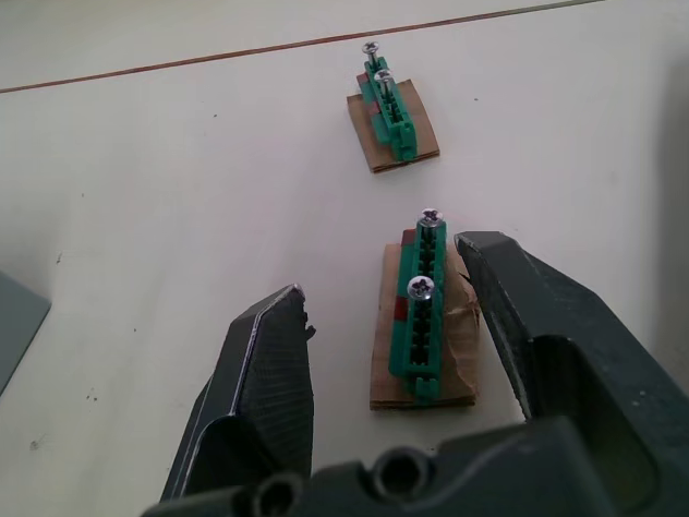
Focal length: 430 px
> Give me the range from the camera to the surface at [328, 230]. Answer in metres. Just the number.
0.141
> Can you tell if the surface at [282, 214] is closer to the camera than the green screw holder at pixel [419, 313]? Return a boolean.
False
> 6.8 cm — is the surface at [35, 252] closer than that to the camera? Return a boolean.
False
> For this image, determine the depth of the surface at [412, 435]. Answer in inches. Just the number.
4.0
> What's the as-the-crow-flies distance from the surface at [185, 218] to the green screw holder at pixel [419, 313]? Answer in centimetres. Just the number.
10.1
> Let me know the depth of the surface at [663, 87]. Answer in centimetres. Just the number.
15.5
